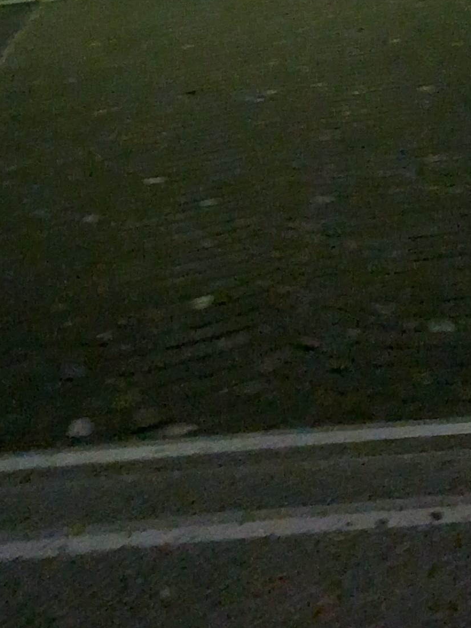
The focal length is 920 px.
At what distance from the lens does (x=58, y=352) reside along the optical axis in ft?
10.9

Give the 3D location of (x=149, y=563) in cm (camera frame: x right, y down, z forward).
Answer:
(-17, 49, 185)

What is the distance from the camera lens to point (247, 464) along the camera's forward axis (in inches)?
93.3

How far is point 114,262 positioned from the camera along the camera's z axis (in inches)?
155

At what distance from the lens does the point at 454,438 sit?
241 cm

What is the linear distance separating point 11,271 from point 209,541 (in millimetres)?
2350

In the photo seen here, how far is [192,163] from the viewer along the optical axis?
4840 mm

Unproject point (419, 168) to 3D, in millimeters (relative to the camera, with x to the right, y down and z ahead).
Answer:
(912, -722, 4527)

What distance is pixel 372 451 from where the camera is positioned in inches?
95.3

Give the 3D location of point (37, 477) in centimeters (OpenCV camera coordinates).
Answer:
(-52, 43, 242)

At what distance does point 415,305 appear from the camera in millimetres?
3411

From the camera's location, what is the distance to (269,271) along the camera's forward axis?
12.2ft

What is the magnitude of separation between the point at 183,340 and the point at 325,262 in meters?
0.76

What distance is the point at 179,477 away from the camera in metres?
2.30
